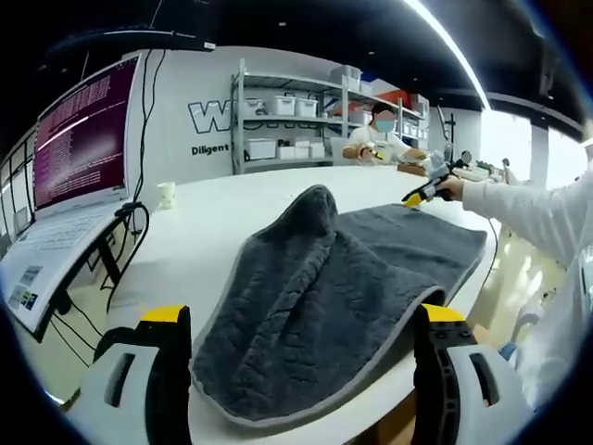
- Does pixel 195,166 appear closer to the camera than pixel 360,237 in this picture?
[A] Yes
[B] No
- [B]
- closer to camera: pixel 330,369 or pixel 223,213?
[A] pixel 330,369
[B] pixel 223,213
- [A]
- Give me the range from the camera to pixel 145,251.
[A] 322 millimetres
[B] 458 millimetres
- [A]
